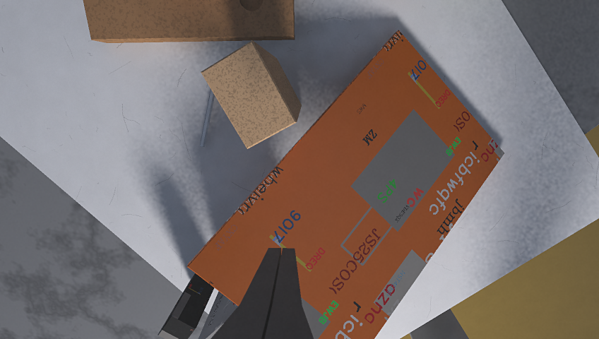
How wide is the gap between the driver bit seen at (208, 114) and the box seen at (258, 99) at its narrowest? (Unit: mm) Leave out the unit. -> 28
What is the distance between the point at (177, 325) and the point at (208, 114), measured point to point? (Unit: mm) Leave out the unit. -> 192
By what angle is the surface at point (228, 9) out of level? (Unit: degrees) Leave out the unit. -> 0
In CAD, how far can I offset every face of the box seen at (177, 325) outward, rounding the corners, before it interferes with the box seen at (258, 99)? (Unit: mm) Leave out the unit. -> 180
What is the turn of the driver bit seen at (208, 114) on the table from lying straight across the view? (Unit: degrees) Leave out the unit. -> 74
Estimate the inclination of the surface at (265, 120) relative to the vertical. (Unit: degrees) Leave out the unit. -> 90
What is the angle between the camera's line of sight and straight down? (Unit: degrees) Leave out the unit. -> 17
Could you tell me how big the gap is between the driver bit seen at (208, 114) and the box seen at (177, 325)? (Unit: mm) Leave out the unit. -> 135
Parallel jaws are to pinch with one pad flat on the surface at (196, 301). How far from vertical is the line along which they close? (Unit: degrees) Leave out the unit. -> 90
